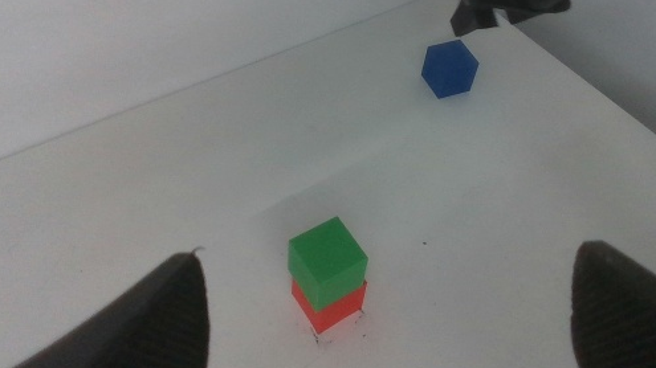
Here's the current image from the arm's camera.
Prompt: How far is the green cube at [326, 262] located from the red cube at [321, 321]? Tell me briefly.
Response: I'd say 3.1 in.

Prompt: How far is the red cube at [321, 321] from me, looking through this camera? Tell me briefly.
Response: Roughly 21.5 in from the viewpoint.

